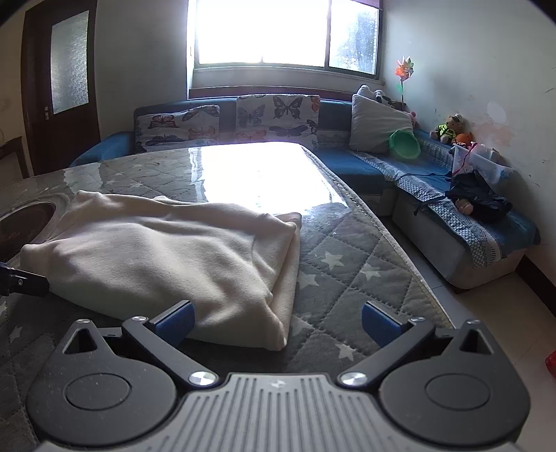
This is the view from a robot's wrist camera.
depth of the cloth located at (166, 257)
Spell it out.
Twenty centimetres.
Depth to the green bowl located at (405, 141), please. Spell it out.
One hundred sixty-seven centimetres.
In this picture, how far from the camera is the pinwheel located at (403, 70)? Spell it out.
One hundred seventy-one centimetres.
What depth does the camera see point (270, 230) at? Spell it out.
Twenty-four centimetres.
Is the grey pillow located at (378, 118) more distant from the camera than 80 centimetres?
Yep.
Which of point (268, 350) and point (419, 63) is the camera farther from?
Point (419, 63).
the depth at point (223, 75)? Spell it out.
Two hundred nine centimetres.
